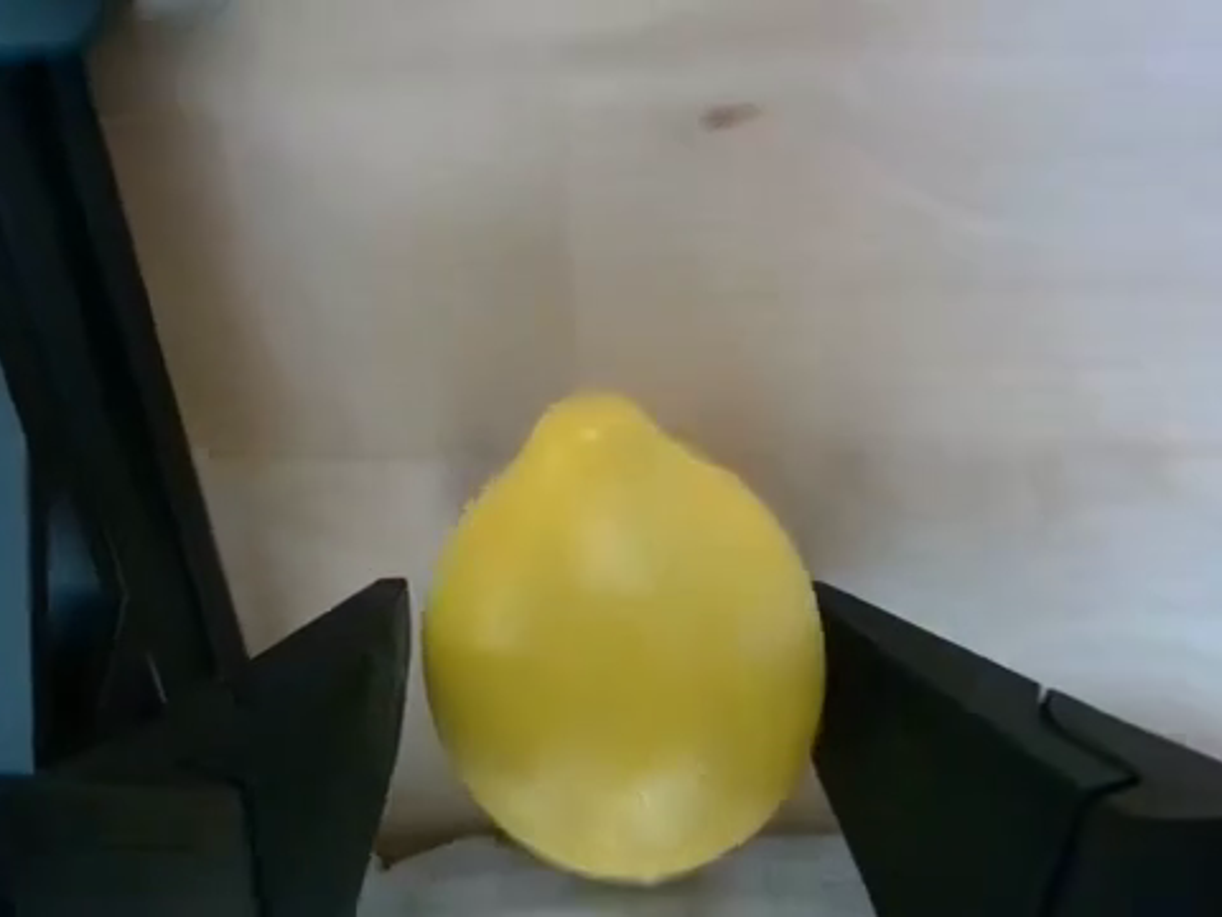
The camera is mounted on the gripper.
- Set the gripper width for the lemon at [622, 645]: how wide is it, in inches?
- 1.7 inches
